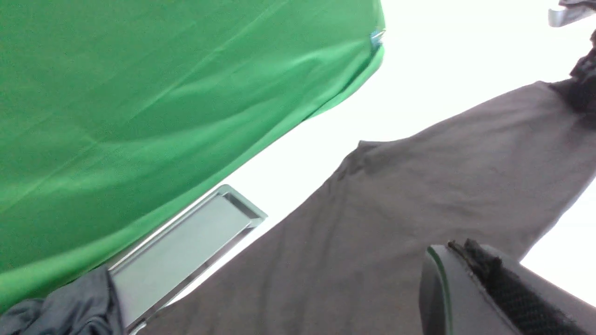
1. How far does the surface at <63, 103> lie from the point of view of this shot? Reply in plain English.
The distance from the camera to the surface at <63, 103> comes out to 0.465 m.
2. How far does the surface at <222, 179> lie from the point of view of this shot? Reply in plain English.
The distance from the camera to the surface at <222, 179> comes out to 0.651 m.
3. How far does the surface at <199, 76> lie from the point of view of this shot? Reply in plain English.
The distance from the camera to the surface at <199, 76> comes out to 0.563 m.
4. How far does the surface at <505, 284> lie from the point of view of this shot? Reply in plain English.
The distance from the camera to the surface at <505, 284> comes out to 0.096 m.
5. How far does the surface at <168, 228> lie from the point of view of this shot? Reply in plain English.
The distance from the camera to the surface at <168, 228> comes out to 0.600 m.
